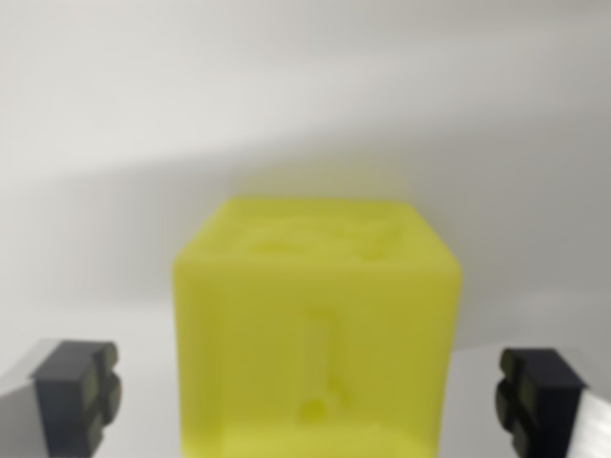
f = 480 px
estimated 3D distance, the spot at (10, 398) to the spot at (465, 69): 0.12 meters
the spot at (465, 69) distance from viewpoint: 0.13 meters
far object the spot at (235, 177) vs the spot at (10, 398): the spot at (235, 177)
